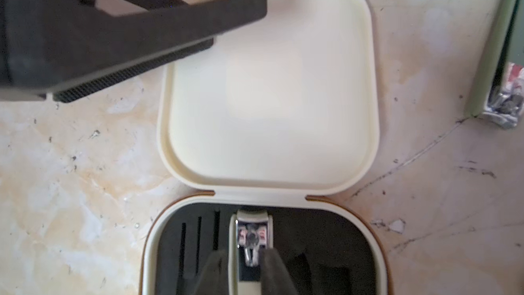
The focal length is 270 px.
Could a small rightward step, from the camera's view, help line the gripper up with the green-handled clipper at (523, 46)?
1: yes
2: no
1
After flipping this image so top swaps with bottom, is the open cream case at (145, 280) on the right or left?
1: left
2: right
1
